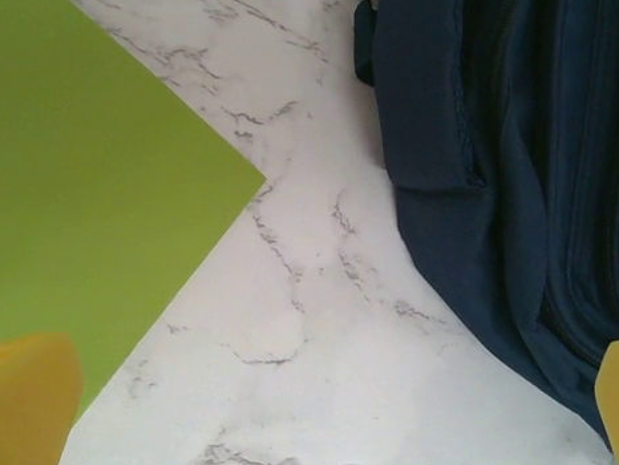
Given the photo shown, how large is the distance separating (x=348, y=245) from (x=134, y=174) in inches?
3.43

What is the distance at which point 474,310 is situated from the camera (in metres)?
0.216

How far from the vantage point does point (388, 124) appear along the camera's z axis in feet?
0.646

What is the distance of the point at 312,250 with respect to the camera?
20.6cm

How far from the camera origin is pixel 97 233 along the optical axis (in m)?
0.169

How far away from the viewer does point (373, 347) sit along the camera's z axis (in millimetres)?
217

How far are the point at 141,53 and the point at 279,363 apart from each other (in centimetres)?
12.1

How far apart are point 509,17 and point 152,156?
5.47 inches

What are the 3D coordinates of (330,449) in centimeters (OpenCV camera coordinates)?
(0.8, 8.4, 20.6)

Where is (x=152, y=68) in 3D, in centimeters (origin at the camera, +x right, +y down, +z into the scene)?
(-5.5, -5.7, 18.0)

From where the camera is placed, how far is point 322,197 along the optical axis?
209 millimetres

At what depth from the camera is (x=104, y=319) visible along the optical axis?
0.169 meters

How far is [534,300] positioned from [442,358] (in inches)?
2.07

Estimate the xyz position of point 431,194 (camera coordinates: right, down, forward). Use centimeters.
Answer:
(4.8, -1.5, 20.2)

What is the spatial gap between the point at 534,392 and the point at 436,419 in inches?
2.53

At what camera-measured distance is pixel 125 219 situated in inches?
6.79

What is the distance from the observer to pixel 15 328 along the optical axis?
0.517ft

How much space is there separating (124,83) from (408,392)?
166mm
